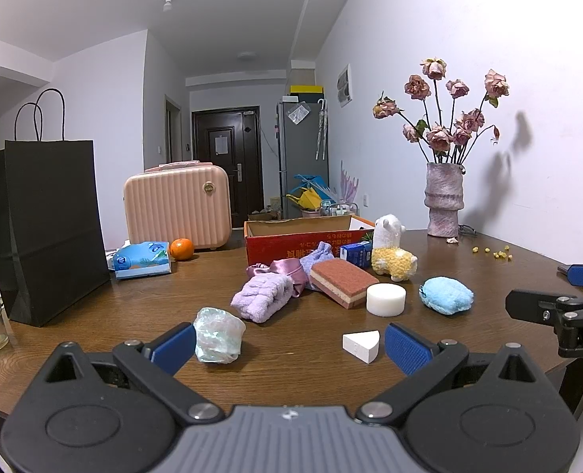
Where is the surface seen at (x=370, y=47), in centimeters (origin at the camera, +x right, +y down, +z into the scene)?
(55.5, -135.5, 174.5)

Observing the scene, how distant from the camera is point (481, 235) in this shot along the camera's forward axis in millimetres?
882

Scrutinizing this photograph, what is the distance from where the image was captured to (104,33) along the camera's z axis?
6.922 ft

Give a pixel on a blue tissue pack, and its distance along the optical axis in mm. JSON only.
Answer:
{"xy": [142, 259], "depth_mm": 596}

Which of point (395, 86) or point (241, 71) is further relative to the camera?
point (241, 71)

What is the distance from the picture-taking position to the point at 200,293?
521 mm

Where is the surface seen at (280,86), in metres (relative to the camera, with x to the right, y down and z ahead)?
(-0.199, -2.622, 4.704)

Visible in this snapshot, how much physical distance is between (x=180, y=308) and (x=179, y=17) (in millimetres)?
3154

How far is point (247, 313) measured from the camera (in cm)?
40.5

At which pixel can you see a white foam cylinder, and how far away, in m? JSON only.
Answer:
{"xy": [386, 299], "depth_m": 0.400}

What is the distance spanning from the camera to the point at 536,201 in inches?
25.66

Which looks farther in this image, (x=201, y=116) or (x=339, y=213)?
(x=201, y=116)

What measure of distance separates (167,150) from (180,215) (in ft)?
11.16

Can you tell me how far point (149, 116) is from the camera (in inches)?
108.65

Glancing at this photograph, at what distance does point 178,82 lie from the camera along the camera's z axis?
3832 mm

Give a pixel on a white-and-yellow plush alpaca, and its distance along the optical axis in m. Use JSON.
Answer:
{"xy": [392, 249], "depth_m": 0.547}

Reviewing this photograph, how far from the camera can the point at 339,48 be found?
2453 mm

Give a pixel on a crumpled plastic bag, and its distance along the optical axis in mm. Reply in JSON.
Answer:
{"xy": [218, 336], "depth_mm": 298}

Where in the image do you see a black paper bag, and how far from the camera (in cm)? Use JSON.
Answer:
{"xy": [51, 229], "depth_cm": 41.0}

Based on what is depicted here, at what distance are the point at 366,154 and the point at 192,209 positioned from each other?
168.9 cm

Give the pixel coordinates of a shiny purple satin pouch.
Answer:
(287,270)

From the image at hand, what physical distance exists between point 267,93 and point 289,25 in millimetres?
1982

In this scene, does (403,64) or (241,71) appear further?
(241,71)
